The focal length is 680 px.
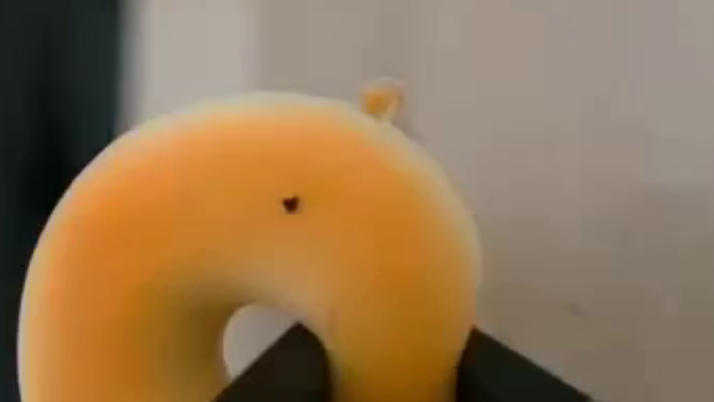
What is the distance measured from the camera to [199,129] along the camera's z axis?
0.315ft

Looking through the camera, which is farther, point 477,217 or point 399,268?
point 477,217

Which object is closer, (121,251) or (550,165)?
(121,251)

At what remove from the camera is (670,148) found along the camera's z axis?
0.466 ft

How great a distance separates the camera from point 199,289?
9.7 cm

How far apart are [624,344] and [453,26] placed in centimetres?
8.1

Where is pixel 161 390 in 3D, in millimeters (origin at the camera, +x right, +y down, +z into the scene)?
(-29, 28, 98)

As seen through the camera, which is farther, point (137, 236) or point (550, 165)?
point (550, 165)

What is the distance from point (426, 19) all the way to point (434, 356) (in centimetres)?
10.1

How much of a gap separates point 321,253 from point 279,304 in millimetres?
11

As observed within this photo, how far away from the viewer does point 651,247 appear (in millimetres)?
141

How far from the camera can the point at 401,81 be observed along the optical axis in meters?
0.169

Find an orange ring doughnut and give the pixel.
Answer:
(245,245)

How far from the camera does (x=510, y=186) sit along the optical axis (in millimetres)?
155

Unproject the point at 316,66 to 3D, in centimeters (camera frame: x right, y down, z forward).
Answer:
(-1.1, -3.5, 18.0)

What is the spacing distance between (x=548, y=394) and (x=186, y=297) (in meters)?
0.051

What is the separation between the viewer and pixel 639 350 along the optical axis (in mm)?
140

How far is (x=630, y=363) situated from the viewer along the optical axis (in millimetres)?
140
